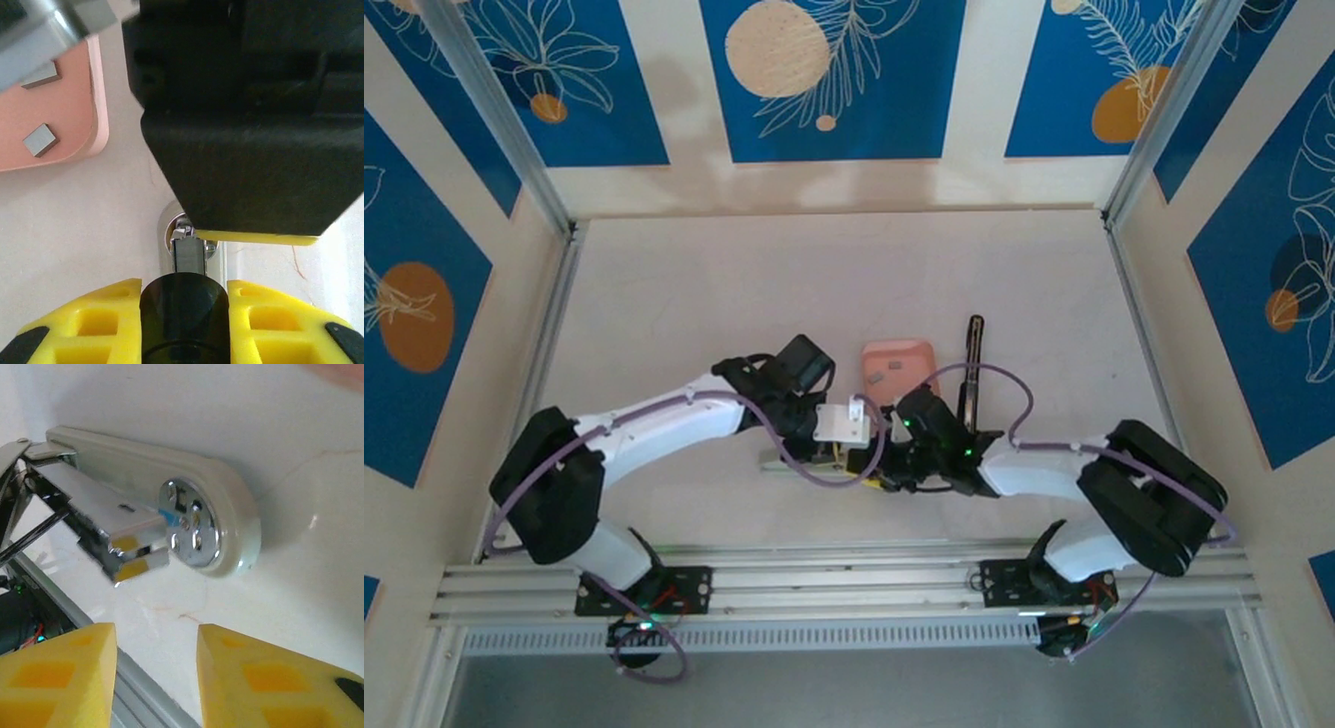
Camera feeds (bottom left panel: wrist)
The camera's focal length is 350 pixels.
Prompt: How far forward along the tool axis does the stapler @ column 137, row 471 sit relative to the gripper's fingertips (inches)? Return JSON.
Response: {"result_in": 2}

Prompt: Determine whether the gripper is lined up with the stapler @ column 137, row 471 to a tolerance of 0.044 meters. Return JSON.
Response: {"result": true}

